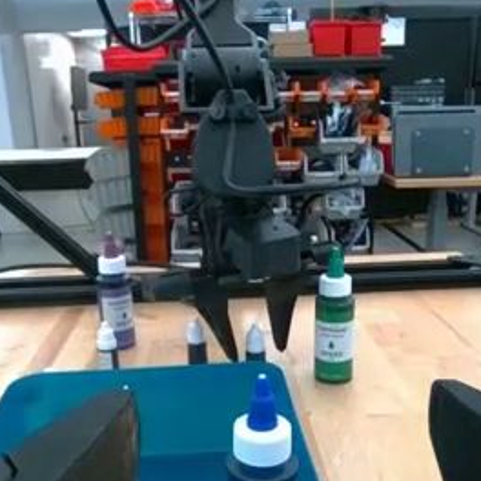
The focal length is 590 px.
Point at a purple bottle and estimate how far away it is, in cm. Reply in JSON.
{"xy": [115, 299], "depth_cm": 60.4}
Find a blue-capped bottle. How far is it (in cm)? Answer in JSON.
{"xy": [261, 461], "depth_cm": 26.8}
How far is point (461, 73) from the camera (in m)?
3.68
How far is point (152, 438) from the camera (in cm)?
43.2
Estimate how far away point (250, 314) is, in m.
0.72
